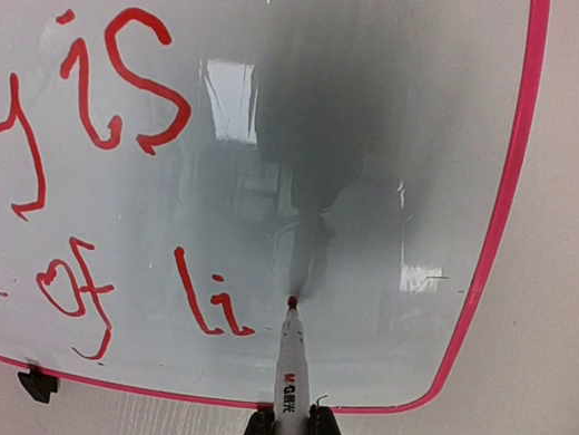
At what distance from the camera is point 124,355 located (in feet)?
0.609

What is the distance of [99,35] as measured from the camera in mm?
101

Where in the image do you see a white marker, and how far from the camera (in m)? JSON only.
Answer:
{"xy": [291, 371], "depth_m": 0.109}

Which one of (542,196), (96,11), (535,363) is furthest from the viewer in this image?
(542,196)

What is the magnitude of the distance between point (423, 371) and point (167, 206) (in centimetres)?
14.4

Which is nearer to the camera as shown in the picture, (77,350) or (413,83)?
(413,83)

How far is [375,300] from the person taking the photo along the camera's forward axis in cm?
15.0

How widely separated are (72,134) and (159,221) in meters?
0.046

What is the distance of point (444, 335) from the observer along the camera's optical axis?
0.523 feet

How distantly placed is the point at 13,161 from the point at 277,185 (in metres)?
0.108

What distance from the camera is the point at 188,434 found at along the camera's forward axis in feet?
0.721

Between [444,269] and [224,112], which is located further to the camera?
[444,269]

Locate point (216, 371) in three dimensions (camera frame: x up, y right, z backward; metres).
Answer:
(-0.079, -0.038, -0.184)

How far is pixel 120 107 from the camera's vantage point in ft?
0.373

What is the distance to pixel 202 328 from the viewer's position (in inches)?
6.57

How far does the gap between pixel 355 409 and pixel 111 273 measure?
0.149 metres

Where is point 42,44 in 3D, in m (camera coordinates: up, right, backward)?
(0.059, -0.083, -0.102)

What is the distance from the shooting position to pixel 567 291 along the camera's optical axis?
0.733 feet
